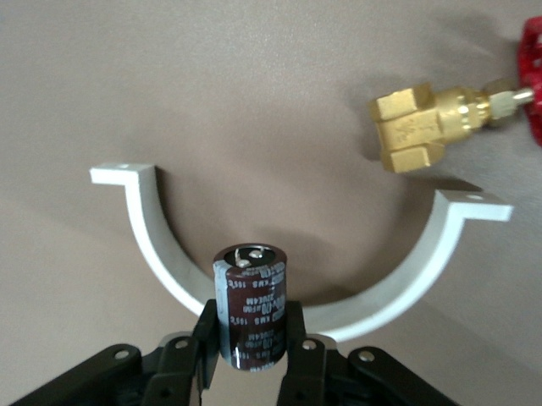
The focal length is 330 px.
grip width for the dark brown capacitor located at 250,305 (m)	0.028
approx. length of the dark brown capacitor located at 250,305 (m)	0.053
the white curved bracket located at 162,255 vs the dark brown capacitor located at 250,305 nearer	dark brown capacitor
